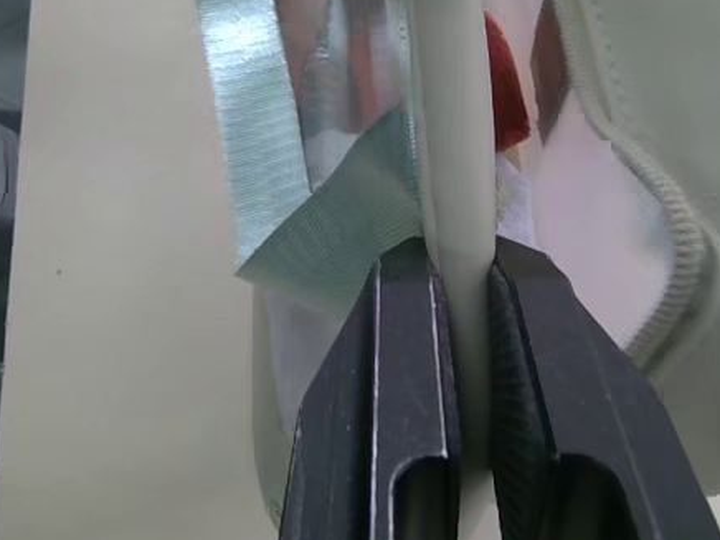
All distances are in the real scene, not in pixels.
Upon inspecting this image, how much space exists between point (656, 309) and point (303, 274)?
0.202 feet

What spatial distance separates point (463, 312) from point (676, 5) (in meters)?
0.065

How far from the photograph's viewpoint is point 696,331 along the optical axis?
0.273 ft

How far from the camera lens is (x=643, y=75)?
0.319 feet

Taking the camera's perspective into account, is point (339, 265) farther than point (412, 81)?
Yes

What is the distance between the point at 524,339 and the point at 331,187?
51 millimetres

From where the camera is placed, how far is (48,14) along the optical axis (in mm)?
263

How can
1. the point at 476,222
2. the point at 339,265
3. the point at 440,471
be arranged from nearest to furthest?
the point at 440,471 → the point at 476,222 → the point at 339,265

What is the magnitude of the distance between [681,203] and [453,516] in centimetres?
5.3

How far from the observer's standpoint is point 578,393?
0.207 ft

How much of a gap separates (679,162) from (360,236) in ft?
0.163

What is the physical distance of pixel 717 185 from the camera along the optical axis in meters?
0.091

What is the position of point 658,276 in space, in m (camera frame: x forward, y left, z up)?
(0.086, -0.040, -0.001)

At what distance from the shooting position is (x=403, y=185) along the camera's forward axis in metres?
0.091

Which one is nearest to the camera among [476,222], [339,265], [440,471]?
[440,471]

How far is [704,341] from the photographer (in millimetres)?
83

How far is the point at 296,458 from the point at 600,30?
0.079 metres

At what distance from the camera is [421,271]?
78 mm

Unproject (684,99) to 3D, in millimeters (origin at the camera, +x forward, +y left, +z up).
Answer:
(96, -50, 26)

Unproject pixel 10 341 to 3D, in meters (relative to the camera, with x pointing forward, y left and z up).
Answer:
(0.222, 0.115, -0.023)

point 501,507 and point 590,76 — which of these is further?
point 590,76

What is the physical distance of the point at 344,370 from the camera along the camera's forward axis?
0.067 metres
